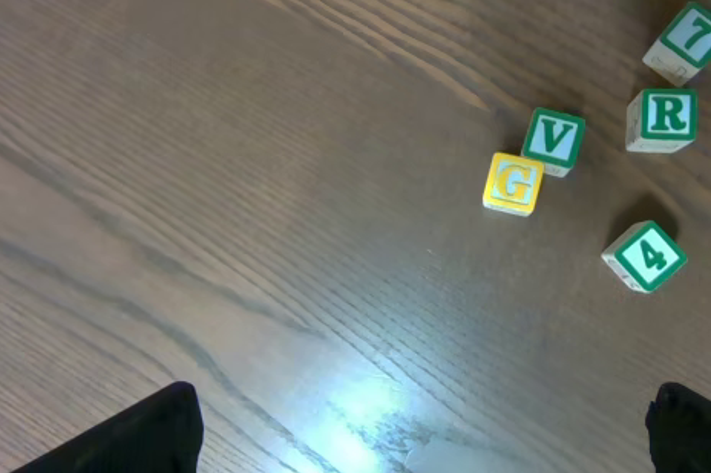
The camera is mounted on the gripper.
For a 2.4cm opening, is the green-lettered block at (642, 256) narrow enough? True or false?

false

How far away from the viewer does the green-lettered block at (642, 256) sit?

It's roughly 27.6cm from the lens.

